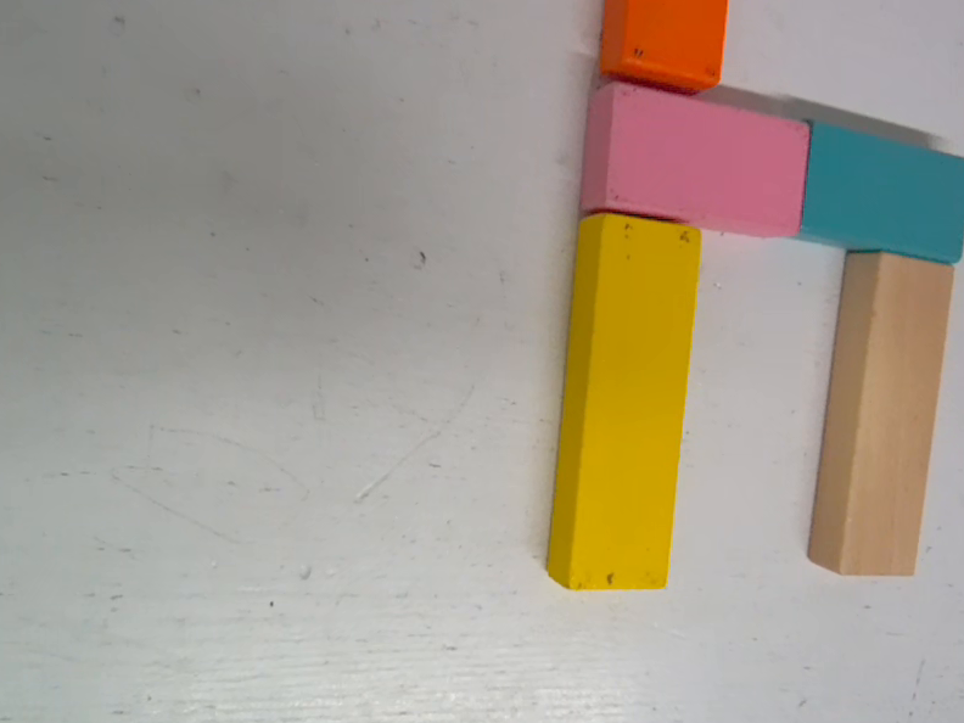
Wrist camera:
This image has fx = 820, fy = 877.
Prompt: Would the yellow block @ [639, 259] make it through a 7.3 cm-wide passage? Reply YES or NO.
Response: YES

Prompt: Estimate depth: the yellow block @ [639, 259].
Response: 20.3 cm

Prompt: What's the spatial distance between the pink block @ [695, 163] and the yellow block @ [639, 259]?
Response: 2.7 cm

